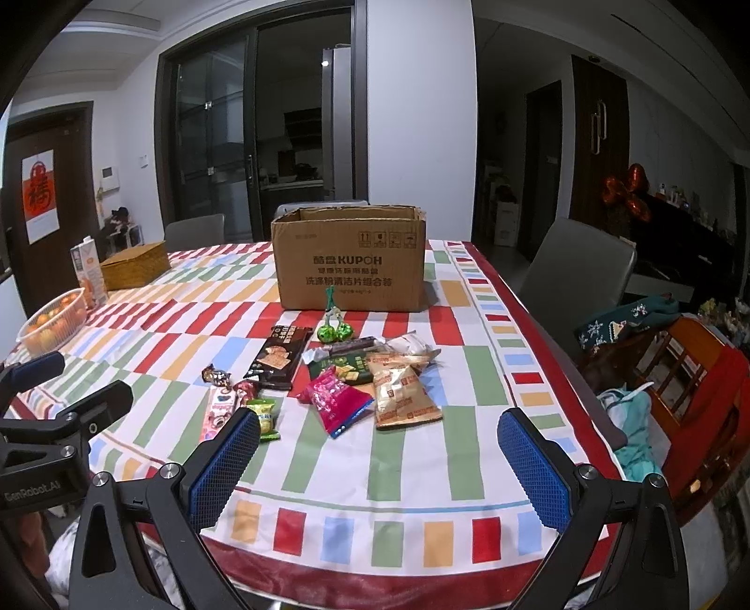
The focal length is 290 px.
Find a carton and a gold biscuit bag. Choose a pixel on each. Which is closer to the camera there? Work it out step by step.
Carton: at (368, 250), depth ≈ 40.8 cm
Gold biscuit bag: at (402, 401), depth ≈ 27.3 cm
Compare the depths: 27.3 < 40.8
Closer to the camera: gold biscuit bag
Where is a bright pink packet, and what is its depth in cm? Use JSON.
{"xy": [340, 403], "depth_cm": 26.8}
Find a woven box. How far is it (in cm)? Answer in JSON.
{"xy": [134, 268], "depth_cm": 58.9}
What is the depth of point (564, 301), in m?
0.721
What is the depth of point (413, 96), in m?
1.173
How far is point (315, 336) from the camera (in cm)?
40.7
